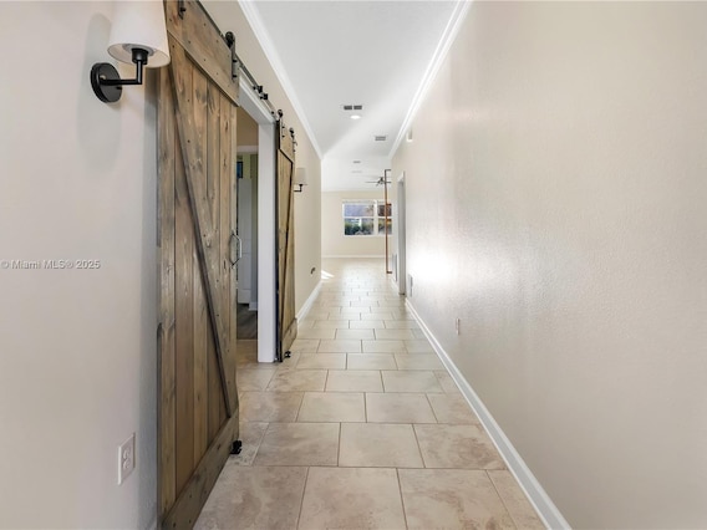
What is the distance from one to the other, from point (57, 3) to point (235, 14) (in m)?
1.68

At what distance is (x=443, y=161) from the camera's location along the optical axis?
10.8ft

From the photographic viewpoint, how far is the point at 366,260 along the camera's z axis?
13.9 metres

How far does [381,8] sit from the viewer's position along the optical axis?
2.62m

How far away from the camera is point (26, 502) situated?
85 centimetres

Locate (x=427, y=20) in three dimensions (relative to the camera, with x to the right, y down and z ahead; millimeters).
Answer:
(546, -1821, 2795)

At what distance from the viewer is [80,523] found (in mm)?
1009

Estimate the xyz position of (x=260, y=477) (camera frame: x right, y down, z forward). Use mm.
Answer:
(-454, 1033, 1791)

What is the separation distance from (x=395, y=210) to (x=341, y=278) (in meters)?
2.52

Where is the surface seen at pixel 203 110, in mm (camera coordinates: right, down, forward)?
(-660, -679, 1603)

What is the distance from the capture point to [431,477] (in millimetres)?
1805

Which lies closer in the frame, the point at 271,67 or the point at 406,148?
the point at 271,67

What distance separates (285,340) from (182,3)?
274cm

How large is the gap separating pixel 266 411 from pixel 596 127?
90.8 inches

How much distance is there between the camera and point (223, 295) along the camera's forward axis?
6.12 feet

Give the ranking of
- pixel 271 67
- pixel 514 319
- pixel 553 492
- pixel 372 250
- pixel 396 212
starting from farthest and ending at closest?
1. pixel 372 250
2. pixel 396 212
3. pixel 271 67
4. pixel 514 319
5. pixel 553 492

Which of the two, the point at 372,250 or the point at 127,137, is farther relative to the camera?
the point at 372,250

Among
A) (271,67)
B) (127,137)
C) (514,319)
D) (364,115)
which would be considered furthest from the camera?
(364,115)

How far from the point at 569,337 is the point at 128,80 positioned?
1.67 m

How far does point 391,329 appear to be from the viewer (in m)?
4.57

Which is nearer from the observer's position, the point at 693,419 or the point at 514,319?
the point at 693,419

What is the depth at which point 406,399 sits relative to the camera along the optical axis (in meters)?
2.64

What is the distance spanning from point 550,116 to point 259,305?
2715mm
